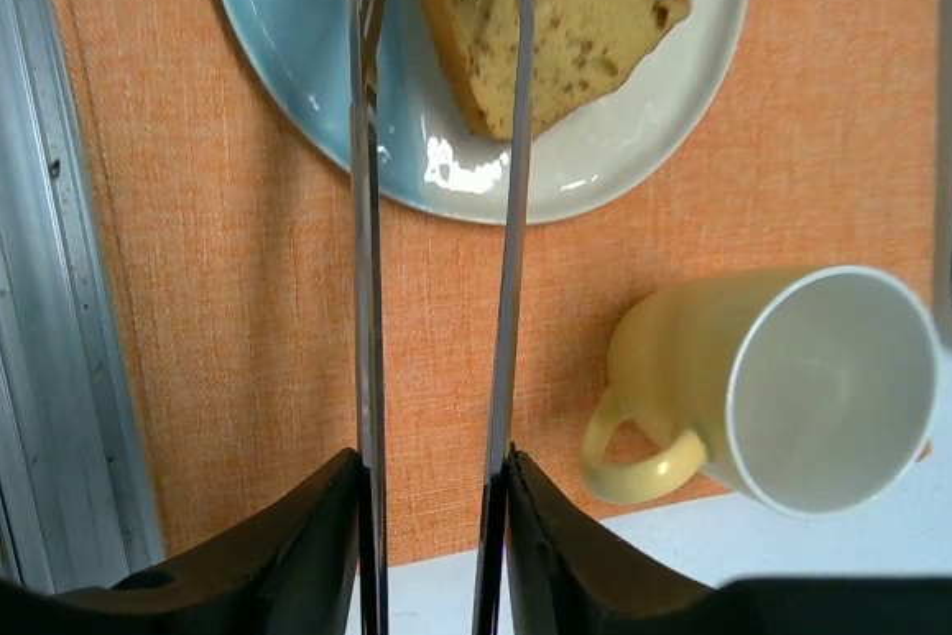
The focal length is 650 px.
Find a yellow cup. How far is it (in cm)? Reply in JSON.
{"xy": [786, 382], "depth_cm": 23.1}
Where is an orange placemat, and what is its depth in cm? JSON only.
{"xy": [809, 162], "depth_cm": 29.0}
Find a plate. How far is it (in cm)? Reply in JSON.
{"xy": [444, 170], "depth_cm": 25.0}
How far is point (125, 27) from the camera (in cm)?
22.0
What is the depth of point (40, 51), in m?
0.233
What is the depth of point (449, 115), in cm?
24.8
